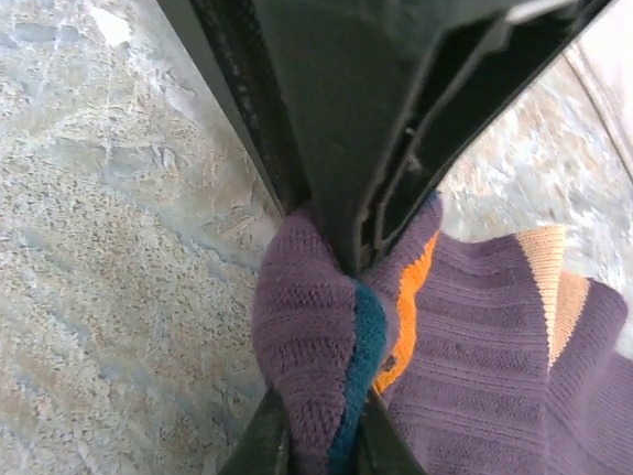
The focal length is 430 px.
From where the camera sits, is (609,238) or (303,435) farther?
(609,238)

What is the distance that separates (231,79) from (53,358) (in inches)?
2.52

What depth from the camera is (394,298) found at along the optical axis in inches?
3.97

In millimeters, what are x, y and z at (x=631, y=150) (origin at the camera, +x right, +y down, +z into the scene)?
(184, -51, 253)

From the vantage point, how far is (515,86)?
7.8cm

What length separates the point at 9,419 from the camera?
7.7cm

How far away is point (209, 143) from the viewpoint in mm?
117

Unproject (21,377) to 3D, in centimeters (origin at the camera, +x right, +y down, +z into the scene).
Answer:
(-5.6, 2.6, 8.0)

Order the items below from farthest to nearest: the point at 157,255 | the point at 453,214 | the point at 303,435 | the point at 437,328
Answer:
the point at 453,214
the point at 437,328
the point at 157,255
the point at 303,435

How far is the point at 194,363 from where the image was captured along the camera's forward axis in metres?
0.097

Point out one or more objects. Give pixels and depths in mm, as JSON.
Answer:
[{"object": "purple sock", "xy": [506, 355], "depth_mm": 127}]

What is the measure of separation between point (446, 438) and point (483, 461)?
0.012m

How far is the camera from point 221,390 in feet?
0.321

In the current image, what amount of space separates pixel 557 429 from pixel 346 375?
0.093 meters

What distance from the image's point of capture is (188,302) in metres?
0.100

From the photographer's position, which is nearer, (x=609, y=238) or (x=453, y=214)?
(x=453, y=214)

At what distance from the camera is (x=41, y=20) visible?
0.104 meters

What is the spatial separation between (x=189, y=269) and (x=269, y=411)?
0.140ft
